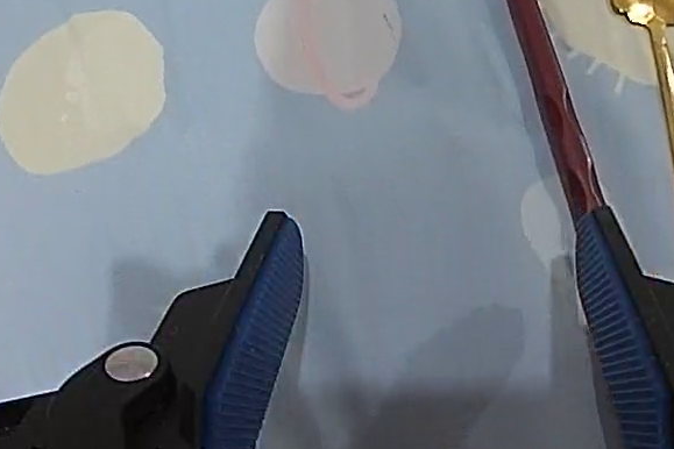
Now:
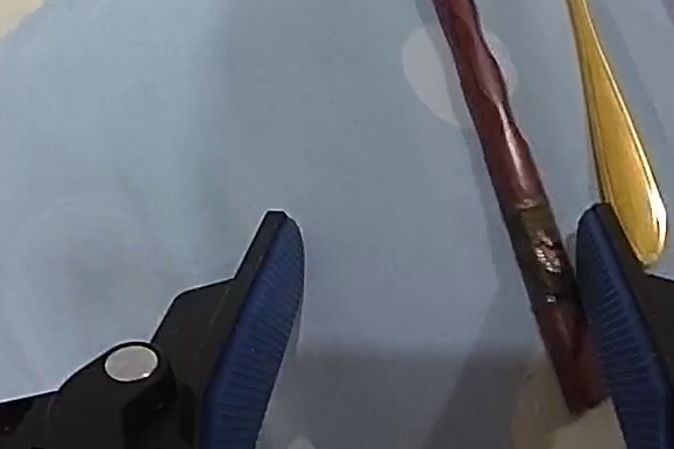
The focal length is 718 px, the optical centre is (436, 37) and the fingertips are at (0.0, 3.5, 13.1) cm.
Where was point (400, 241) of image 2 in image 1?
[508, 387]
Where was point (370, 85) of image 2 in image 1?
[489, 242]
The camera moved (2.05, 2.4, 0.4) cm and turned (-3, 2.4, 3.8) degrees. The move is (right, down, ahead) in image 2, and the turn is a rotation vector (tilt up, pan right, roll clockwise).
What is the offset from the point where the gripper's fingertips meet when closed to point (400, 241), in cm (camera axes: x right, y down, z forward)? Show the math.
Match in image 1: (508, 387)
Lens distortion: too large to triangulate
Depth by eye ≈ 12.9 cm
Right of the camera = (x − centre x) × depth / focal length = (400 − 436) × 12.9 / 718 = -0.6 cm
Down from the camera = (y − centre y) × depth / focal length = (241 − 37) × 12.9 / 718 = 3.7 cm
Offset = (right, down, depth) − fingertips = (-0.6, 3.7, 12.9) − (0.0, 3.5, 13.1) = (-0.6, 0.2, -0.2) cm
Between the fingers? yes
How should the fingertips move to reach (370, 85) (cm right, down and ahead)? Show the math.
Match in image 1: (489, 242)
Lens distortion: small
With the camera's turn undone = (489, 242) rotated by (3, -2.4, -3.8) degrees = (470, 199)
Disparity in y = 199 − 85 = 114 px
Pixels from centre = 199 − 37 = 162 px
Depth = (focal length × move down − pixels from centre × move ahead) / disparity = (718 × 2.4 − 162 × 0.4) / 114 = (1723.2 − 64.8) / 114 = 1658.4 / 114 = 14.5 cm
Right of the camera = (x − centre x) × depth / focal length = (370 − 436) × 14.5 / 718 = -1.3 cm
Down from the camera = (y − centre y) × depth / focal length = (85 − 37) × 14.5 / 718 = 1.0 cm
Offset = (right, down, depth) − fingertips = (-1.3, 1.0, 14.5) − (0.0, 3.5, 13.1) = (-1.3, -2.5, 1.4) cm
Between the fingers? no
